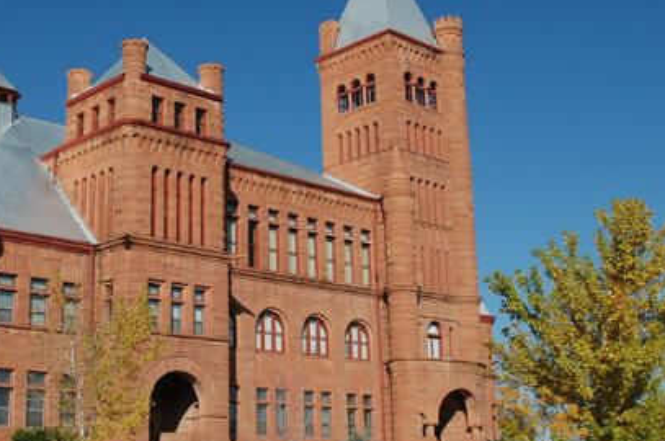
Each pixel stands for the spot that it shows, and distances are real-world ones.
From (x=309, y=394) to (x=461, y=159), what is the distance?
17302 mm

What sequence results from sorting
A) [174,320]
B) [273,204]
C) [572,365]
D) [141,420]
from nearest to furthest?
[572,365] → [141,420] → [174,320] → [273,204]

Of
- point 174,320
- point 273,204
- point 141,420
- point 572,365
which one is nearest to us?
point 572,365

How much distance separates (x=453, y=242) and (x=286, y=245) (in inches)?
448

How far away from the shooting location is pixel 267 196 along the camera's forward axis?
2059 inches

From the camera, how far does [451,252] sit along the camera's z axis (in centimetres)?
5954

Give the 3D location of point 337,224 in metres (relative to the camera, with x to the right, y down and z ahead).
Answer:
(0.23, 0.21, 55.39)

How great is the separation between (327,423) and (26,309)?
681 inches

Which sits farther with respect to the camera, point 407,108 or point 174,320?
point 407,108

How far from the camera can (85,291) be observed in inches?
1748

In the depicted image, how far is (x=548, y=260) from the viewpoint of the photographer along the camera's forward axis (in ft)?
87.3

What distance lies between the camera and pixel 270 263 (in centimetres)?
5194

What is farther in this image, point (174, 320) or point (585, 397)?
point (174, 320)

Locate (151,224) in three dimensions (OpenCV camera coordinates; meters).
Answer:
(-7.78, 0.19, 44.38)

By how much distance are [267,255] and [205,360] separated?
873cm

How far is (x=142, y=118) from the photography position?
4498cm

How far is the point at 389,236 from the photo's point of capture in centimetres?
5690

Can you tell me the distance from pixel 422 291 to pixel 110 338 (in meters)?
25.1

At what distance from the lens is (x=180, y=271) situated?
1761 inches

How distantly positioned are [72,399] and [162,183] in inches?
488

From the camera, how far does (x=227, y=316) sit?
46605 mm

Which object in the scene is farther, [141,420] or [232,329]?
[232,329]

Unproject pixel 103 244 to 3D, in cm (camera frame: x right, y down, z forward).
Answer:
(-984, 104, 4438)
